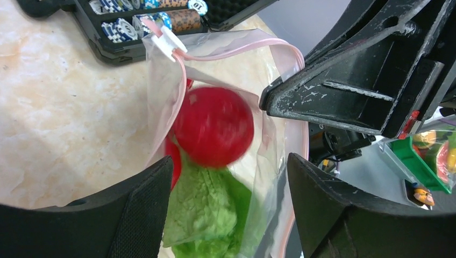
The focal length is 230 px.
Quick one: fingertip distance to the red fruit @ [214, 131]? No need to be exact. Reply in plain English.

The gap between the jaw tips and the red fruit @ [214, 131] is about 1 inch.

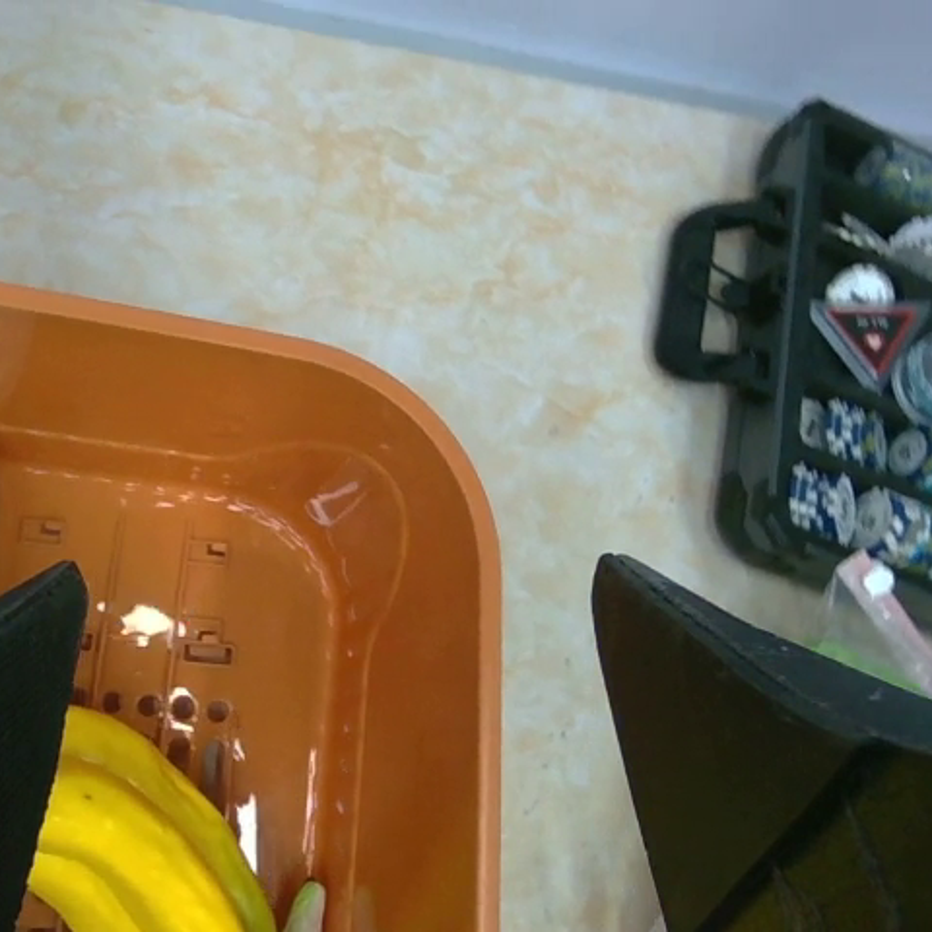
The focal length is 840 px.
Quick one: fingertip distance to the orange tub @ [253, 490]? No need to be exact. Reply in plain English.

The gap between the jaw tips and the orange tub @ [253, 490] is about 10 inches.

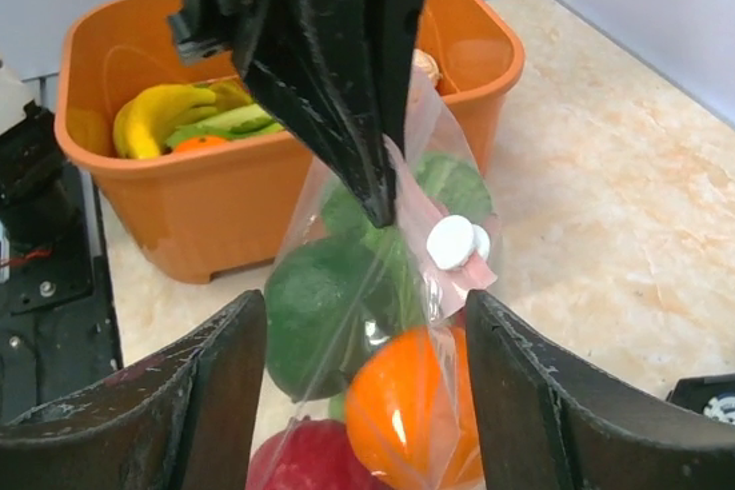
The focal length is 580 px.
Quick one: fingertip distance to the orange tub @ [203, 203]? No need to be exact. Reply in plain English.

The gap between the jaw tips and the orange tub @ [203, 203] is about 13 inches.

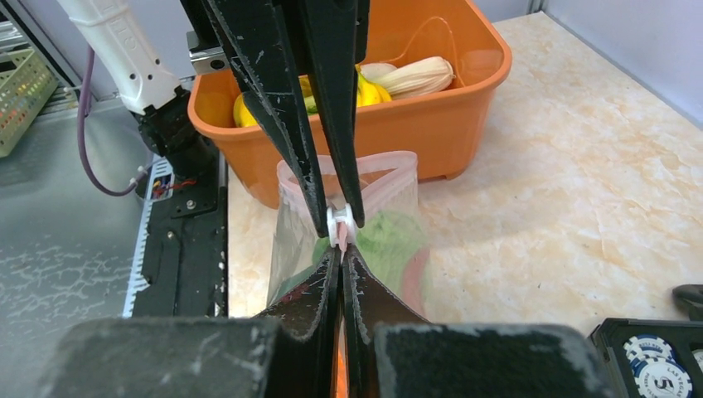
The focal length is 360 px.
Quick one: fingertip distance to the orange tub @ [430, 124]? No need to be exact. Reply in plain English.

The gap between the jaw tips and the orange tub @ [430, 124] is about 12 inches.

